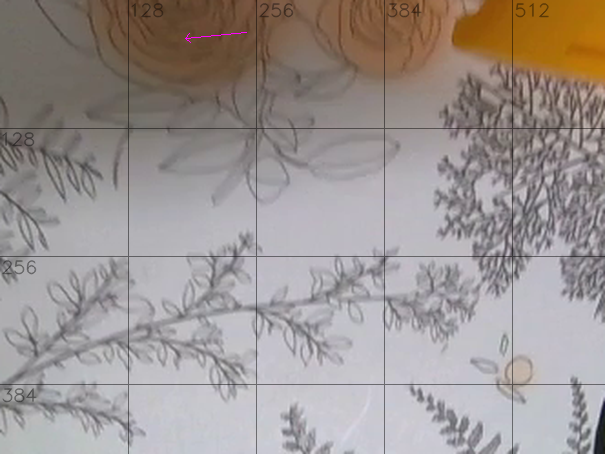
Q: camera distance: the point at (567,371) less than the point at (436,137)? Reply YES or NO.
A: NO.
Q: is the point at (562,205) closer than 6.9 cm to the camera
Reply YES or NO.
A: NO.
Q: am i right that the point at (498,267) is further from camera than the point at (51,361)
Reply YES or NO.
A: YES.
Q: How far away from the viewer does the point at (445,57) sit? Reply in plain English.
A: Looks like 15.1 cm.
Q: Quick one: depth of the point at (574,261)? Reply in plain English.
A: 17.3 cm from the camera.
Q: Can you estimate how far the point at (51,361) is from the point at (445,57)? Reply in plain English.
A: About 10.2 cm apart.
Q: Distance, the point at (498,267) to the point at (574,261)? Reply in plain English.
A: Approximately 2.0 cm.
